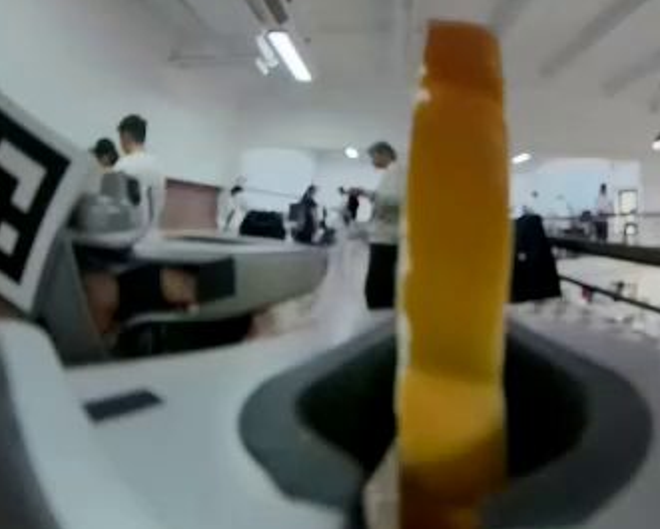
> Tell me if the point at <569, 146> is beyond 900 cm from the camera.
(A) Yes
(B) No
(B) No
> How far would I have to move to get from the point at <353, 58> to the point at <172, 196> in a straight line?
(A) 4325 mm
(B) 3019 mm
(B) 3019 mm
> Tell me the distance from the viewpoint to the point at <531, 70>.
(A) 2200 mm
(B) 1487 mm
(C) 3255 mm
(C) 3255 mm
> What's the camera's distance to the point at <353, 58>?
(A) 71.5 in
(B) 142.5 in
(B) 142.5 in
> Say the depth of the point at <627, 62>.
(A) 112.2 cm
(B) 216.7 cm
(B) 216.7 cm
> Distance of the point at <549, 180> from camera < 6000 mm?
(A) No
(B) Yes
(B) Yes
